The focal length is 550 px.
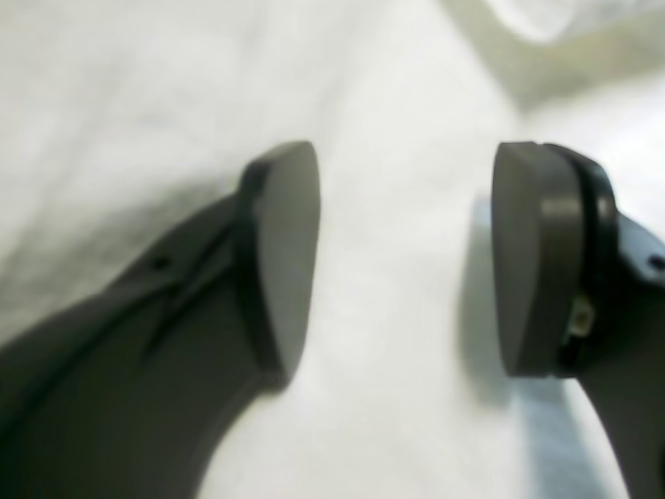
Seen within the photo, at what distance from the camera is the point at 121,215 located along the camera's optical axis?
11.8 cm

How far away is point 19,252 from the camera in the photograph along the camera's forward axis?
0.115m

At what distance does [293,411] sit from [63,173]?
0.215 feet

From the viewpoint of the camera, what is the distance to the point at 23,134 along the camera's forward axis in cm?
11.6

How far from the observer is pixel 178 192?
12.0 cm

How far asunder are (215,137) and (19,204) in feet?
0.126

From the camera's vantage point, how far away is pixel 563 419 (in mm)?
116

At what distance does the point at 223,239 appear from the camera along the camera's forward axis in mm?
89

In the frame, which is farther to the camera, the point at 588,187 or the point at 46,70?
the point at 46,70

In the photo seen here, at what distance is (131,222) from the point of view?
11.8 centimetres

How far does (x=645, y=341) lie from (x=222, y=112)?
0.095 m

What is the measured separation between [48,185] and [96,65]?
0.026m

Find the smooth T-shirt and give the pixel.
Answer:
[16, 43]

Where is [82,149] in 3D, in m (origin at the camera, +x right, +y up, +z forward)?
(-0.049, 0.020, 0.117)

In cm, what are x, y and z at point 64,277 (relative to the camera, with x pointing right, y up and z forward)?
(-5.1, -0.5, 11.7)

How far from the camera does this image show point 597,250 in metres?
0.078
